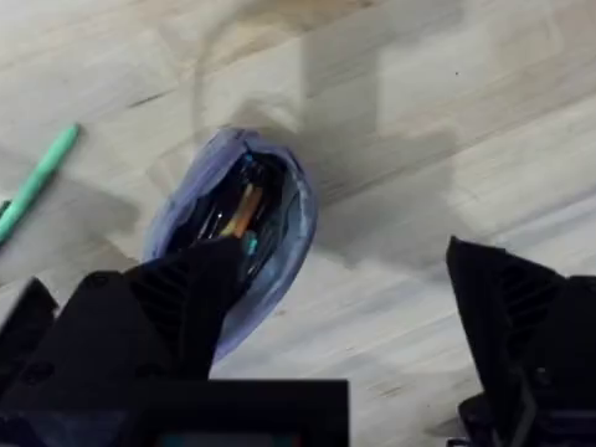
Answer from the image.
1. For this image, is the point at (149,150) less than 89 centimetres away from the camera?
yes
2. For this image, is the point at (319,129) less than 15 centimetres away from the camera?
no
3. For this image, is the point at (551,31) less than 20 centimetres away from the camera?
no
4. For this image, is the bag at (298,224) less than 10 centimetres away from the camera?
no
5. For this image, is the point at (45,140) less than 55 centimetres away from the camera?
yes
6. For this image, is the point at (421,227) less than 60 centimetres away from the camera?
yes
